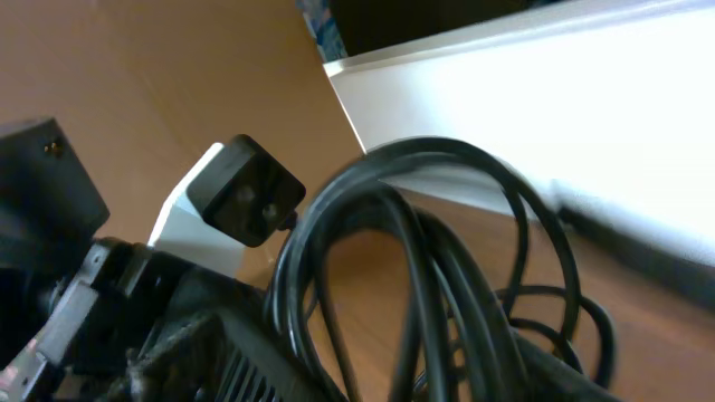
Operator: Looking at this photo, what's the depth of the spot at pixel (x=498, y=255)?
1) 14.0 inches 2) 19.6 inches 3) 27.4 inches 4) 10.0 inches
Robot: 3) 27.4 inches
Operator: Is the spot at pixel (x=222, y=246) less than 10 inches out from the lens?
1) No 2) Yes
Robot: 2) Yes
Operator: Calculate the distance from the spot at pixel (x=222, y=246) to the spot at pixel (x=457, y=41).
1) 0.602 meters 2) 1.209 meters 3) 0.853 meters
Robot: 1) 0.602 meters
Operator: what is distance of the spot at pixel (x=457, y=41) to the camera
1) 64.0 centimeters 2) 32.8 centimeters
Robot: 1) 64.0 centimeters
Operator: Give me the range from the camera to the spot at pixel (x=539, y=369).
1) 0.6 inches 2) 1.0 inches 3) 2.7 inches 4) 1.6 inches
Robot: 3) 2.7 inches
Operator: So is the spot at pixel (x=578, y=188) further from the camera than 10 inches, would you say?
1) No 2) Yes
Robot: 2) Yes
